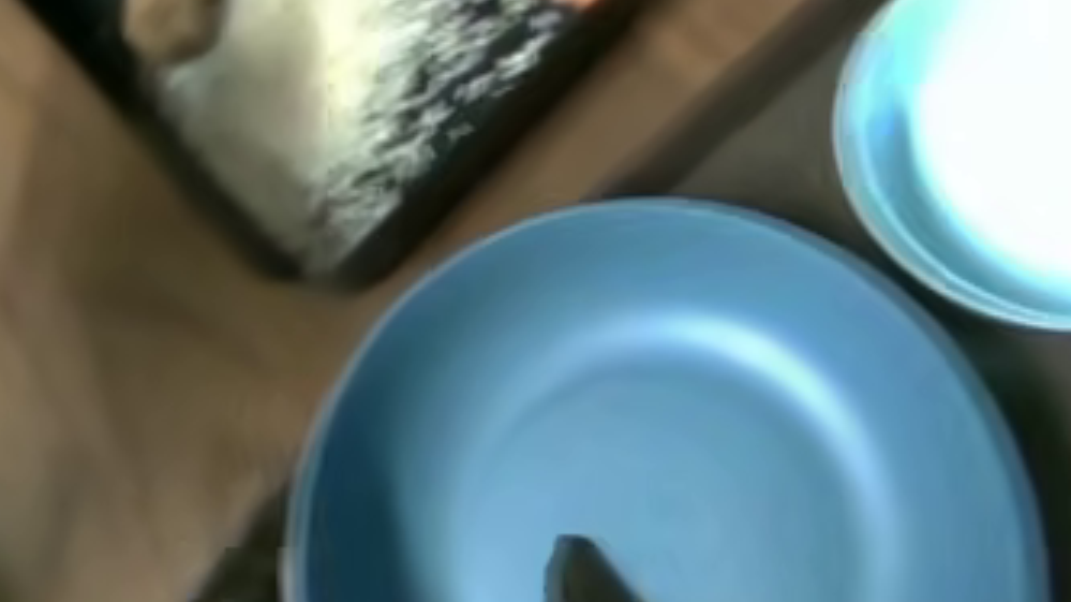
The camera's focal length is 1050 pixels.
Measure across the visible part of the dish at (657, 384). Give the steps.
Real size ≈ 21.6 cm
Edge pixels: (290, 517), (1033, 511)
Size in pixels = √((1033 − 290)² + (517 − 511)²) = 743 px
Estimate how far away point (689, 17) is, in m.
0.39
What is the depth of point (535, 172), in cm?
38.9
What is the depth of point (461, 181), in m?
0.38
